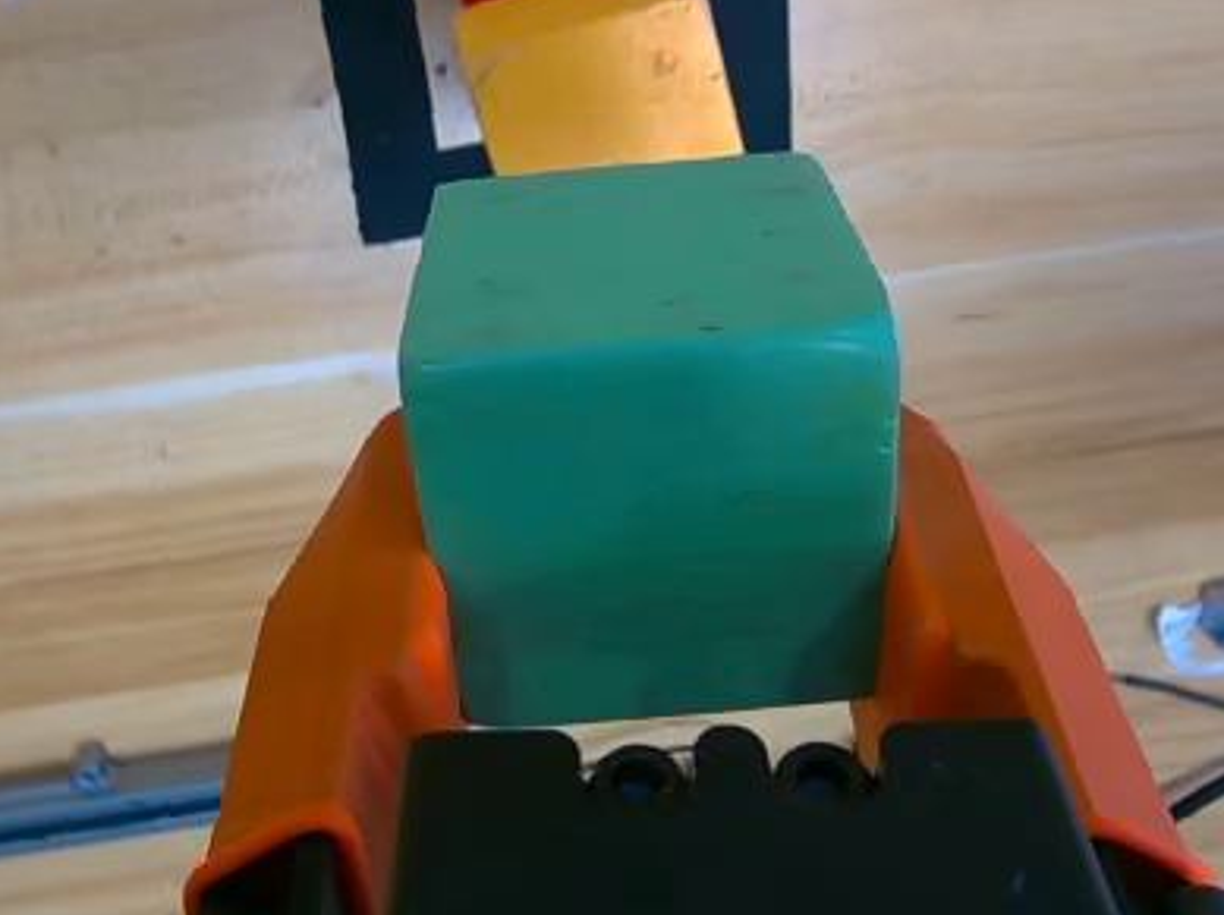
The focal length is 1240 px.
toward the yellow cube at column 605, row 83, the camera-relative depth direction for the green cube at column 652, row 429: farther
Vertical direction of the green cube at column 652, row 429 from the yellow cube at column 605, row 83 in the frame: down
